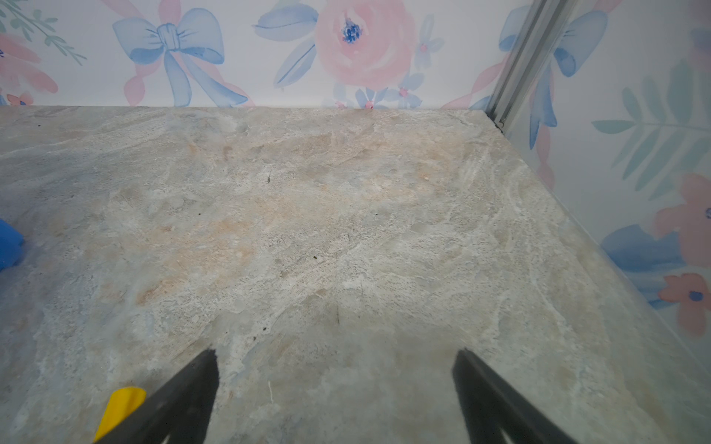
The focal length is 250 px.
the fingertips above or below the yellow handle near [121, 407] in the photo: above
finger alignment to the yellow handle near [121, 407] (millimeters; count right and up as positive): -115, -56
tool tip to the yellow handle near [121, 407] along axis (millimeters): 17
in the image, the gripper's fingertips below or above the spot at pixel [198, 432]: above
